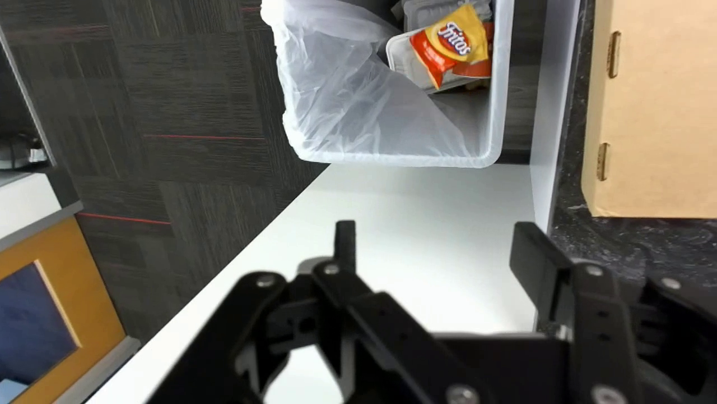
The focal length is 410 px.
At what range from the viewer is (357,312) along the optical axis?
0.309ft

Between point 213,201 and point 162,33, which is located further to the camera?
point 213,201

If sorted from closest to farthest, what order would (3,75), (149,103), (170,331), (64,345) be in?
(170,331) → (149,103) → (3,75) → (64,345)

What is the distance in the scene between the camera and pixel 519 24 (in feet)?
3.903

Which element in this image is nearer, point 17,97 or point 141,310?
point 17,97

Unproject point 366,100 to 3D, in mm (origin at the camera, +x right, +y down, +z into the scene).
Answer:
(10, -204, 822)

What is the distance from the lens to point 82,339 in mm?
2615

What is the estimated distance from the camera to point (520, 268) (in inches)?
6.33

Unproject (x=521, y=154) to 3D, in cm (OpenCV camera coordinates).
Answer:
(52.4, -16.0, 134.6)

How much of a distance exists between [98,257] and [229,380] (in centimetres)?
299.2

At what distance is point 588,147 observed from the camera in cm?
42.9

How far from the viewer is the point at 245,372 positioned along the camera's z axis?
0.289 feet

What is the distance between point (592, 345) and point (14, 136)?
115.74 inches

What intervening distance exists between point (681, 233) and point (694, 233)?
1.2 centimetres

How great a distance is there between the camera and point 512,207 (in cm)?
101.7

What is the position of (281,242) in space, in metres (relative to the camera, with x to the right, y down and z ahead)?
(-0.191, 0.096, 0.988)

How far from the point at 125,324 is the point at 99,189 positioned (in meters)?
1.111

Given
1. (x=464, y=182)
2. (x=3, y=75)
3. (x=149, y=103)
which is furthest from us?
(x=3, y=75)

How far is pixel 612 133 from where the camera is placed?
0.378m

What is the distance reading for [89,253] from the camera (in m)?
2.576

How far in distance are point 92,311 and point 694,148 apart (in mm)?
3145

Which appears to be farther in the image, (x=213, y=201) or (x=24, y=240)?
(x=24, y=240)

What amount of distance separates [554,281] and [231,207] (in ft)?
6.423
